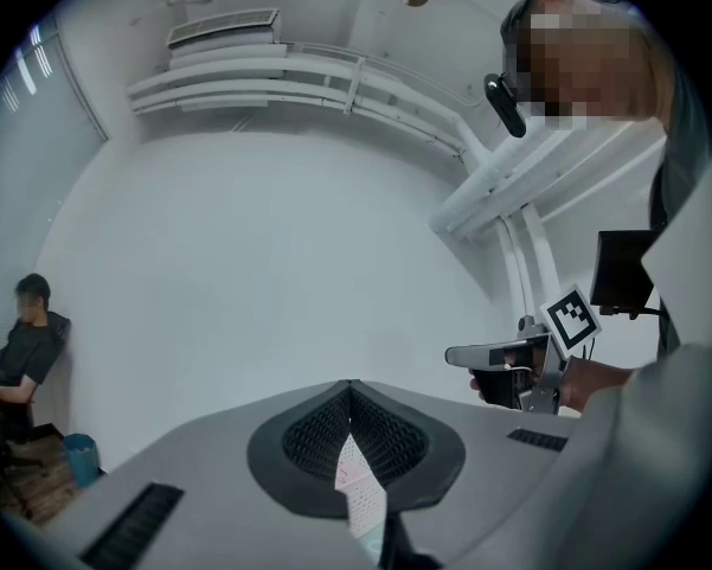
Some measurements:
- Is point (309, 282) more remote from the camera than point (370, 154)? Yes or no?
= no
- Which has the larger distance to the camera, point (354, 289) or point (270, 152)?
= point (270, 152)
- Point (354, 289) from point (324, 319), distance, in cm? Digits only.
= 20.6
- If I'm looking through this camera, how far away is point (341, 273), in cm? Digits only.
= 86.6
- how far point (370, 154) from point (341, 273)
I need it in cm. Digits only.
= 103.3
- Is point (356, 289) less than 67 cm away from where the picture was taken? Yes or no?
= no
